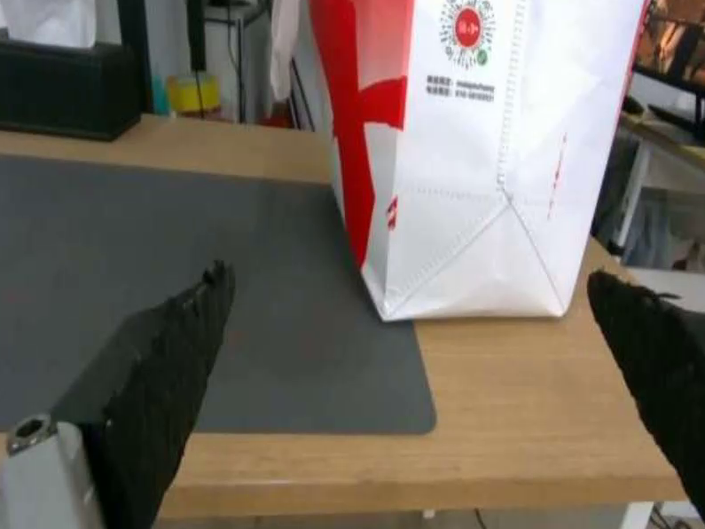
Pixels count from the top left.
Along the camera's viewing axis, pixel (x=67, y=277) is 42 cm out.
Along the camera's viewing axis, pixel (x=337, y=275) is 47 cm out.
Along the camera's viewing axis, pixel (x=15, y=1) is 67 cm out.
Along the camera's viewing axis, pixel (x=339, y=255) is 50 cm out.
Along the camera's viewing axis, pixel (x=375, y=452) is 31 cm out.
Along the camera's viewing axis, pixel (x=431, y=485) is 30 cm out.
